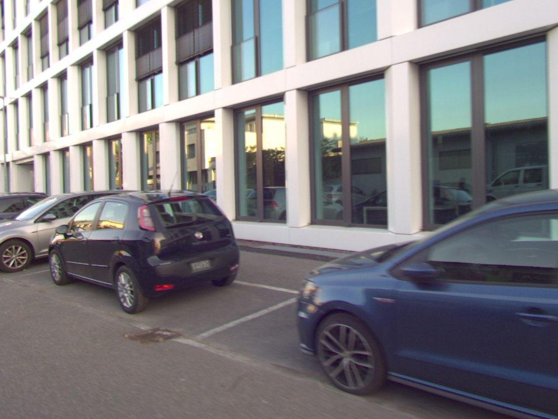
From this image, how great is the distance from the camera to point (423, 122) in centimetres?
799

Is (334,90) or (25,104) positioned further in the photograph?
(25,104)

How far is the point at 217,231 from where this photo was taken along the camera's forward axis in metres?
6.15

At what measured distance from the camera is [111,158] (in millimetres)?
17959

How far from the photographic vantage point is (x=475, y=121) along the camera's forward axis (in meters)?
7.33

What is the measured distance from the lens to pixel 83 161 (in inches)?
778

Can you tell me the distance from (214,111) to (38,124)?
16.1m

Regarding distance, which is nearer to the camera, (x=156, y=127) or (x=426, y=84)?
(x=426, y=84)

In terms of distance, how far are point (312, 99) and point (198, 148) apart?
4443 millimetres

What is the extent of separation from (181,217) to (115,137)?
12113mm

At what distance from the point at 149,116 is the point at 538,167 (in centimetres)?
1752

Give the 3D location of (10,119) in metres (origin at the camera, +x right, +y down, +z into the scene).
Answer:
(-16.33, -5.34, 27.45)

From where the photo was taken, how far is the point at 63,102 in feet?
71.3

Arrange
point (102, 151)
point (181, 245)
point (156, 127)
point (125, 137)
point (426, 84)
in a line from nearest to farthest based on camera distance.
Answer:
point (181, 245), point (426, 84), point (156, 127), point (125, 137), point (102, 151)

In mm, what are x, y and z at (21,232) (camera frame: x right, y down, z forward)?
(-5109, 445, 9069)

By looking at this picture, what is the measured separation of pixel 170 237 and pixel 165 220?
1.37ft

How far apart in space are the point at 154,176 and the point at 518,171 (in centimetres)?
1467

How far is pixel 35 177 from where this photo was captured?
931 inches

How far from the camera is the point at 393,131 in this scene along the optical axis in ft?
26.5

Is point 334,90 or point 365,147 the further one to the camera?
point 365,147

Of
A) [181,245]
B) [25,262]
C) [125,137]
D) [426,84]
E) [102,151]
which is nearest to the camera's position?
[181,245]

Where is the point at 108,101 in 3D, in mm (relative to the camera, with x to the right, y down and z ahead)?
(-6713, -4128, 17759)

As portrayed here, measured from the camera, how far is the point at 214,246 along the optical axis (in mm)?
6129
